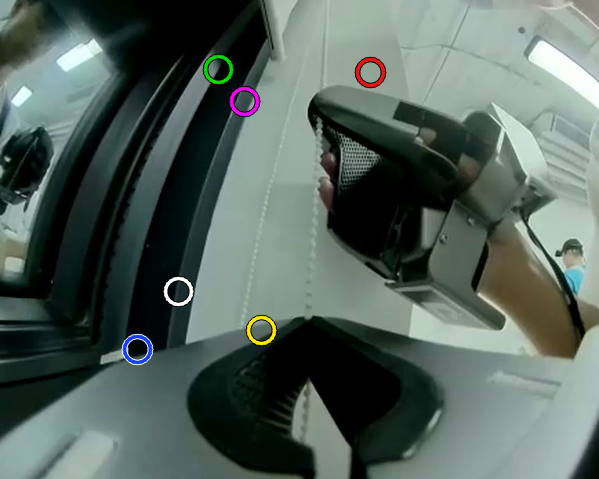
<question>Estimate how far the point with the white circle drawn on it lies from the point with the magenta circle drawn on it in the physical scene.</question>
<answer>Best guess: 24.7 cm.</answer>
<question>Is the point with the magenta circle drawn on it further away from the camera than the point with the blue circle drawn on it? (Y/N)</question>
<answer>Y</answer>
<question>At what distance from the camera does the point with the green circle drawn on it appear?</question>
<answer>Maybe 23.5 cm.</answer>
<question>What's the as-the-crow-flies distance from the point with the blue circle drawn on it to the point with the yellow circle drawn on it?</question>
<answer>18.0 cm</answer>
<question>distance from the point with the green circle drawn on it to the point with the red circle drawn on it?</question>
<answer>Estimated: 23.2 cm.</answer>
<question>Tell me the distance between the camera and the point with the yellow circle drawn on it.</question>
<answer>Close to 9.5 cm.</answer>
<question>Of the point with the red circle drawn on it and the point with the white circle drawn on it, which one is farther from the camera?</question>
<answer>Looks like the point with the red circle drawn on it.</answer>
